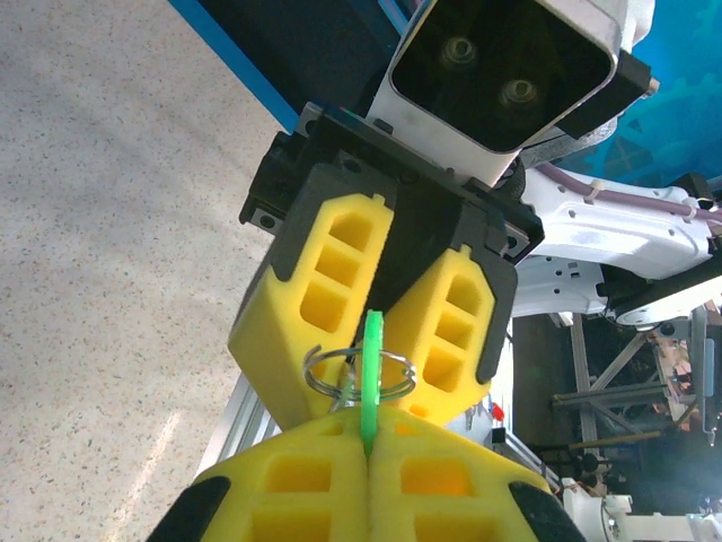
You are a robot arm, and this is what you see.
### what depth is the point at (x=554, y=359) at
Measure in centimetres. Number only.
373.5

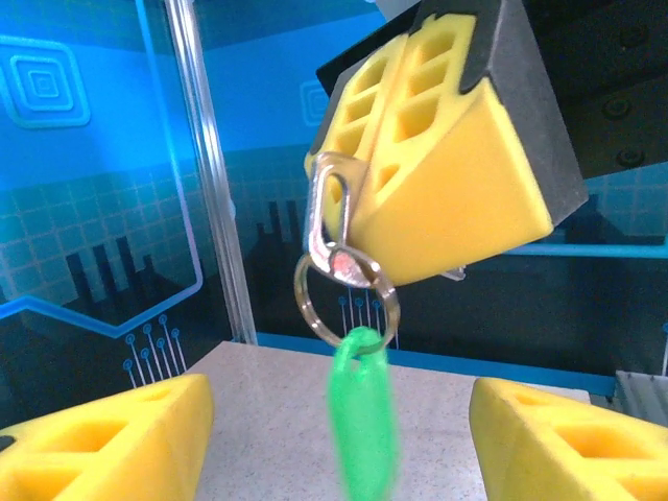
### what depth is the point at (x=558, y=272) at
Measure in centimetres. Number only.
64.0

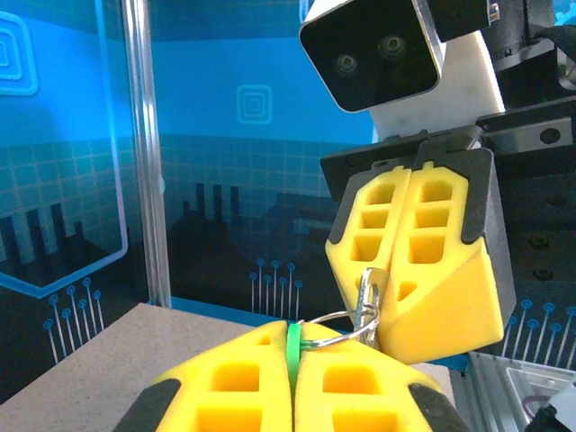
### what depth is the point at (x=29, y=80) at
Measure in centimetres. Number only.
54.9

